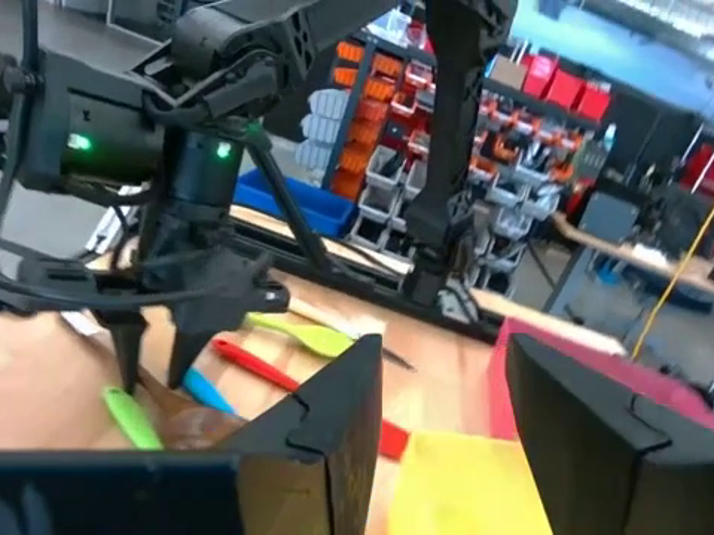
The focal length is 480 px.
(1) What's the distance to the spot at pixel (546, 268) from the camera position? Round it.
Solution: Around 358 cm.
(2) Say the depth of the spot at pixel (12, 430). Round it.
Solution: It's roughly 32 cm from the lens.
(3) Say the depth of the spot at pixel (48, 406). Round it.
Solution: It's about 35 cm away.
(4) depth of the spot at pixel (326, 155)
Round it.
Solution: It's 263 cm away.
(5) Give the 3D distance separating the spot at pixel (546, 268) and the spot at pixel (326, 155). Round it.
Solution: Around 197 cm, point to point.
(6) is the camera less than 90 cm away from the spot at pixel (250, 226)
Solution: yes
